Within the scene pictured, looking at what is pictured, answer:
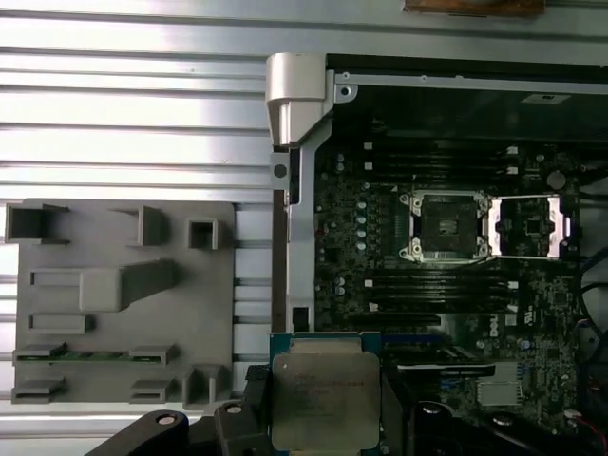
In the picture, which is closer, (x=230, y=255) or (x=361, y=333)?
(x=361, y=333)

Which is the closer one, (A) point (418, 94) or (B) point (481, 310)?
(A) point (418, 94)

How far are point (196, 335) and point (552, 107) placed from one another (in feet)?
1.237

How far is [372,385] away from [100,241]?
0.338 meters

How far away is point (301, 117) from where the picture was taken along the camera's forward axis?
0.235m

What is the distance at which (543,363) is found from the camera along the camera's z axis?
1.280 feet

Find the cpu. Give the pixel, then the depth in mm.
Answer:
[325,400], 147 mm

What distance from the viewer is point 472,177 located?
38.8cm

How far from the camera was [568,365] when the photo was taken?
1.284ft

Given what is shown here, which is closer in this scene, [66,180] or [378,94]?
[378,94]

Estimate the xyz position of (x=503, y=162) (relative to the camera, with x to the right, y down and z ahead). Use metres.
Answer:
(0.207, -0.071, 0.384)

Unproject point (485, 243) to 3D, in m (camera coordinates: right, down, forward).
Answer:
(0.188, 0.012, 0.383)

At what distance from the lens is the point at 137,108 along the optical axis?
398mm

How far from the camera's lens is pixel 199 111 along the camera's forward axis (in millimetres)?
401

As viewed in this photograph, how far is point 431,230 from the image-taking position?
0.384 meters

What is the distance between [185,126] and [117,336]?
0.229 metres

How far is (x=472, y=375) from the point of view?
1.040ft

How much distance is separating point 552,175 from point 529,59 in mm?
140
